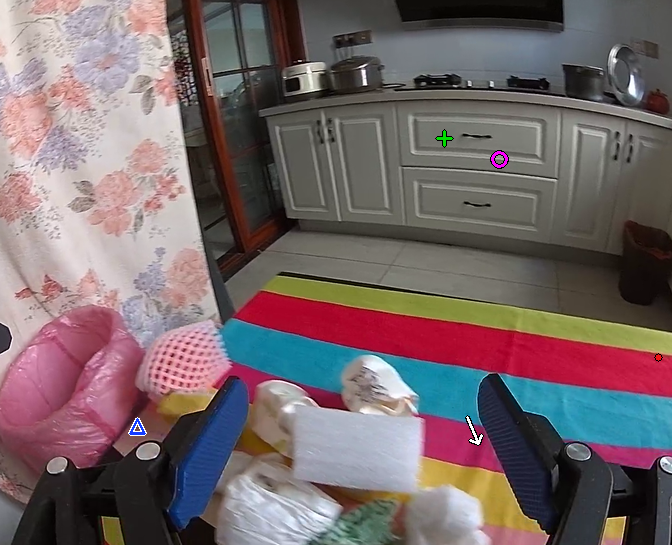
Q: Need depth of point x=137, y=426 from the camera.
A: 0.324 m
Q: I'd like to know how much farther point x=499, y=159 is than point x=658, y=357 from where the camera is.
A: 1.097 m
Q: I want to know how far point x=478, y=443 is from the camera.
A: 0.250 m
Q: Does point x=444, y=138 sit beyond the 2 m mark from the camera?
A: No
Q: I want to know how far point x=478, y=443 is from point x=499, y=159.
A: 1.409 m
